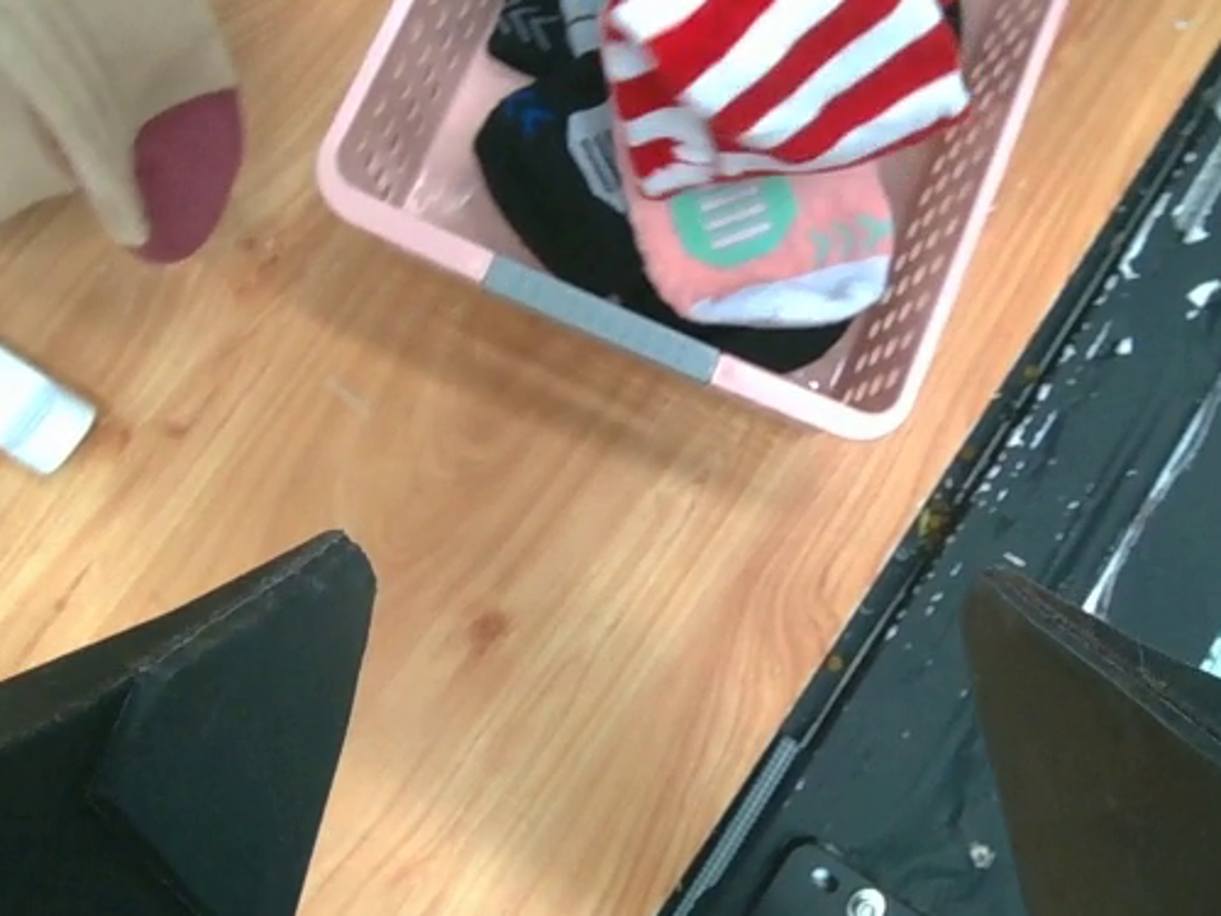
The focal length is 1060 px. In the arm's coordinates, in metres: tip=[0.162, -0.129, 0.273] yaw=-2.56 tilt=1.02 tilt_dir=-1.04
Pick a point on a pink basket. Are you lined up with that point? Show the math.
Pink basket: at (401, 167)
Going straight down, the gripper lands at: (602, 589)
Error right in the image ≈ -0.081 m
Error up in the image ≈ 0.156 m
Image right, in the arm's axes = (cos(yaw), sin(yaw)) = (cos(-2.56), sin(-2.56)) = (-0.836, -0.549)
Image up, in the arm's axes = (-sin(yaw), cos(yaw)) = (0.549, -0.836)
Move = error right × image right + error up × image up = -0.081 × (-0.836, -0.549) + 0.156 × (0.549, -0.836) = (0.153, -0.086) m
Goal = tip + move = (0.162, -0.129) + (0.153, -0.086) = (0.315, -0.215) m
Length of the move = √(0.153² + (-0.086)²) = 0.176 m
Lined up (within 0.02 m)? 0.176 ≥ 0.02, so no
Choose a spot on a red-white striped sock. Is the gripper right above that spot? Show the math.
Red-white striped sock: at (782, 50)
Going straight down, the gripper lands at: (602, 589)
Error right in the image ≈ 0.039 m
Error up in the image ≈ 0.139 m
Image right, in the arm's axes = (cos(yaw), sin(yaw)) = (cos(-2.56), sin(-2.56)) = (-0.836, -0.549)
Image up, in the arm's axes = (-sin(yaw), cos(yaw)) = (0.549, -0.836)
Move = error right × image right + error up × image up = 0.039 × (-0.836, -0.549) + 0.139 × (0.549, -0.836) = (0.044, -0.138) m
Goal = tip + move = (0.162, -0.129) + (0.044, -0.138) = (0.206, -0.267) m
Length of the move = √(0.044² + (-0.138)²) = 0.145 m
Lined up (within 0.02 m)? 0.145 ≥ 0.02, so no
